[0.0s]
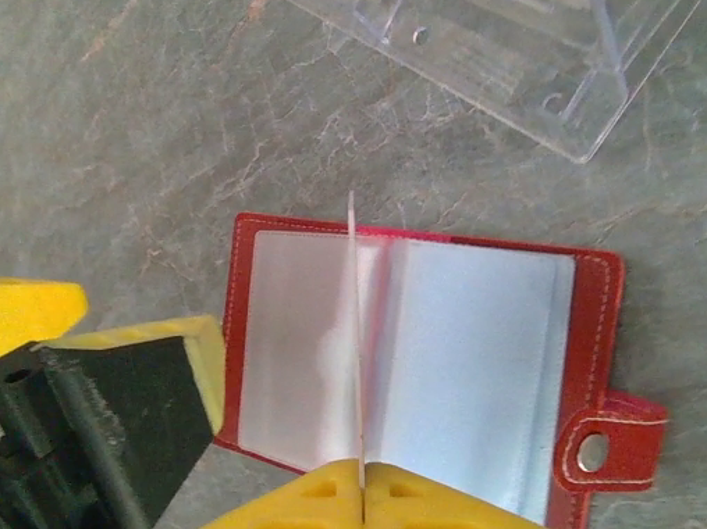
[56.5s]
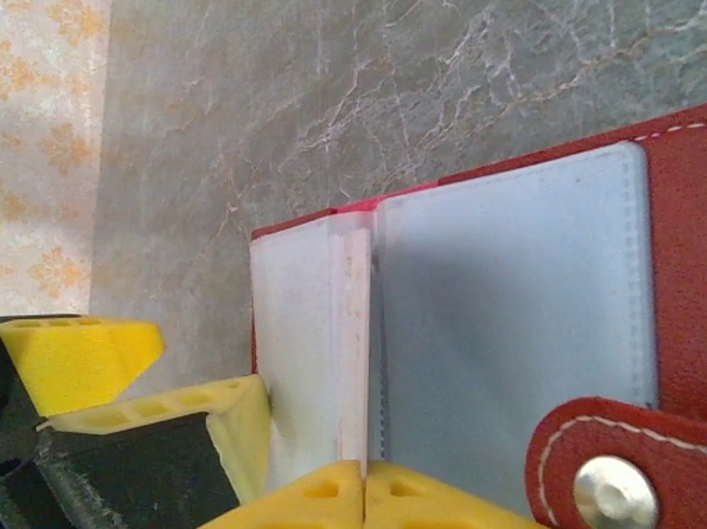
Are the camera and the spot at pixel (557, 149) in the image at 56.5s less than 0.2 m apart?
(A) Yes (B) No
(A)
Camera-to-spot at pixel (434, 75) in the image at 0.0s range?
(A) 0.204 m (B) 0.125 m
(A)
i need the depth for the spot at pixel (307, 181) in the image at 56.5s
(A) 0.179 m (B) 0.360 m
(A)
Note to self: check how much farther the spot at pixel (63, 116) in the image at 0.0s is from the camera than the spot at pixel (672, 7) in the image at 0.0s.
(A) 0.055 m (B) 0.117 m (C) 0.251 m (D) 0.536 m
(C)
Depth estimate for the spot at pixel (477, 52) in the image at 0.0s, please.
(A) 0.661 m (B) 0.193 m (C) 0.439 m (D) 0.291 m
(B)
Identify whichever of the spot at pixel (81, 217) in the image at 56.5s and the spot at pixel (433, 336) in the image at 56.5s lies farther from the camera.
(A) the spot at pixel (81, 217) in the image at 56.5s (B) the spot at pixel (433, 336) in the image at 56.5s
(A)
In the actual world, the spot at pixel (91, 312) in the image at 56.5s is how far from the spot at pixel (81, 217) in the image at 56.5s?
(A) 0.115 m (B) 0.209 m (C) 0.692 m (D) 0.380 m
(A)
